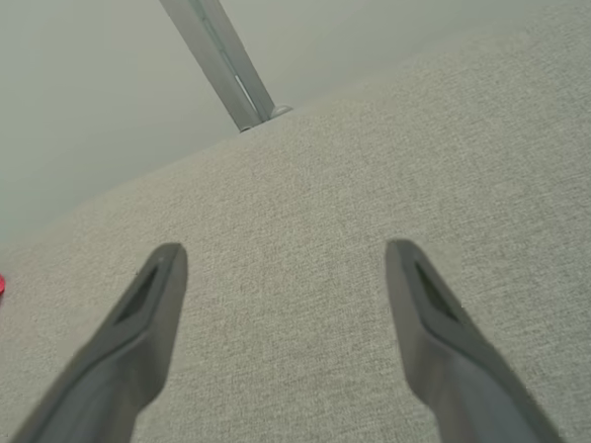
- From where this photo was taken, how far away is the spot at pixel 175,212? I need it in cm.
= 39.7
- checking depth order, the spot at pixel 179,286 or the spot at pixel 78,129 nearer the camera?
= spot at pixel 179,286
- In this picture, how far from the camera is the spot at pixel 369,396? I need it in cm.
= 21.2
